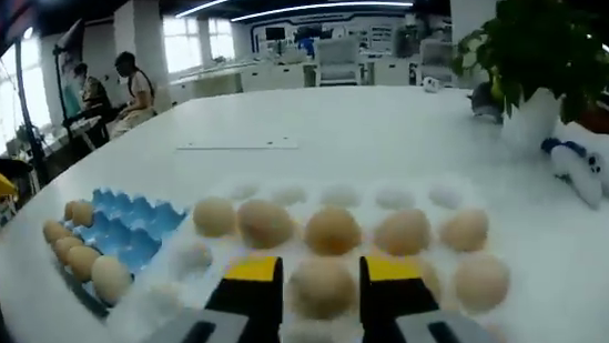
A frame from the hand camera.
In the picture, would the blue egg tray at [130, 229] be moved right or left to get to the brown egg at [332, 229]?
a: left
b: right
b
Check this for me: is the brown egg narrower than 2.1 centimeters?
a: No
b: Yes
a
